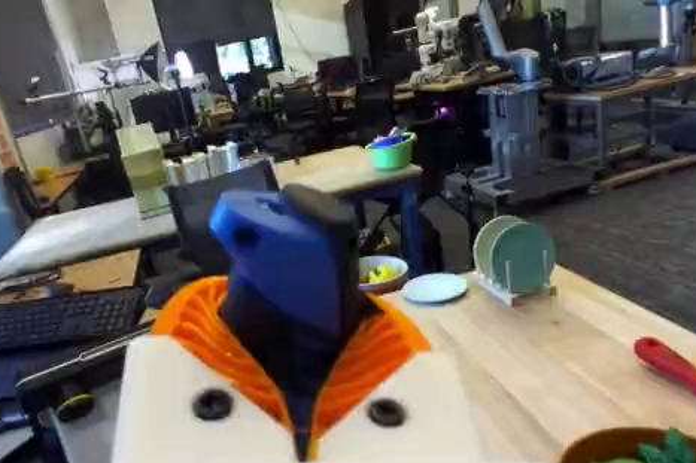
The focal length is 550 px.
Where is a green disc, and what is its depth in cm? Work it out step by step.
Pixel: (520, 244)
Edges: (522, 224), (522, 292)
Size in pixels = 292 - 224 = 68 px
Actual size ~ 11.2 cm
Distance = focal length * actual size / size in pixels = 550 * 11.2 / 68 = 90.6 cm
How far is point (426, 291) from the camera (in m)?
0.971
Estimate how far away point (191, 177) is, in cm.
248.7
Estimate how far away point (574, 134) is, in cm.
421.4
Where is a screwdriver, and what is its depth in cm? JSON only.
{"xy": [653, 352], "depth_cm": 65.5}
